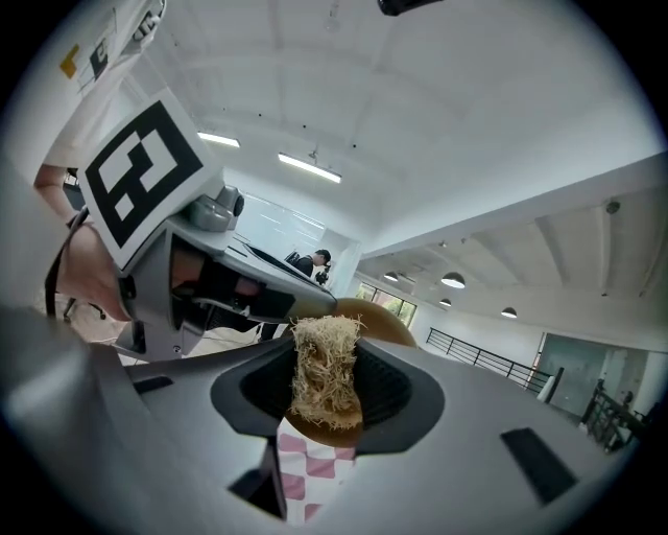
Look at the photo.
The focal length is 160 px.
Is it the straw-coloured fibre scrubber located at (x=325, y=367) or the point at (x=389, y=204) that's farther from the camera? point at (x=389, y=204)
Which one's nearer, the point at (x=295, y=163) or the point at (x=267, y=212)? point at (x=295, y=163)
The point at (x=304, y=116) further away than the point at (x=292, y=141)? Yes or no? No
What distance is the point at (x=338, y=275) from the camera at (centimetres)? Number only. 421
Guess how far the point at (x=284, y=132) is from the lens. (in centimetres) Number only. 269
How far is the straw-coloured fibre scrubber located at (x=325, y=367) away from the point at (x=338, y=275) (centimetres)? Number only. 414
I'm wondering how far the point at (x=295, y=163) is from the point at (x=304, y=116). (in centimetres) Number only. 96
